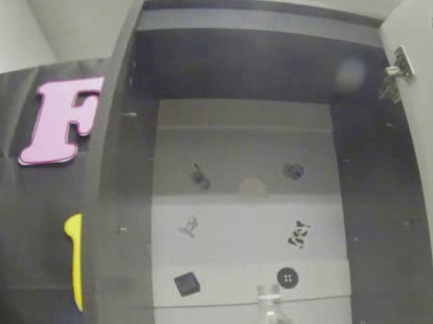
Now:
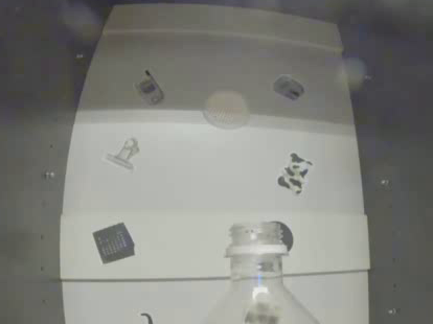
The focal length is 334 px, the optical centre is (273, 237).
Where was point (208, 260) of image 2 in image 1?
[247, 293]
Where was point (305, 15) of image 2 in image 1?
[305, 102]
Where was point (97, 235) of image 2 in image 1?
[176, 280]
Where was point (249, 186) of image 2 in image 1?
[269, 245]
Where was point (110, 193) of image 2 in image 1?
[182, 253]
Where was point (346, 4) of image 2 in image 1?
[335, 95]
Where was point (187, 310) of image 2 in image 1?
[234, 323]
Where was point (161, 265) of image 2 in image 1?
[217, 297]
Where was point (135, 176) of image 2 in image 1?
[196, 241]
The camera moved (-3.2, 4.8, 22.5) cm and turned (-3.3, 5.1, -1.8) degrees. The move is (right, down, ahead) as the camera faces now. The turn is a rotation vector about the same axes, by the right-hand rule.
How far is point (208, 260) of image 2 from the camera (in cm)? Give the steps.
Match in image 1: (247, 293)
Lens distortion: too large to triangulate
Depth by eye ~ 36.2 cm
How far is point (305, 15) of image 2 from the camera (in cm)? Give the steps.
Match in image 1: (305, 102)
Lens distortion: too large to triangulate
Depth by eye ~ 44.7 cm
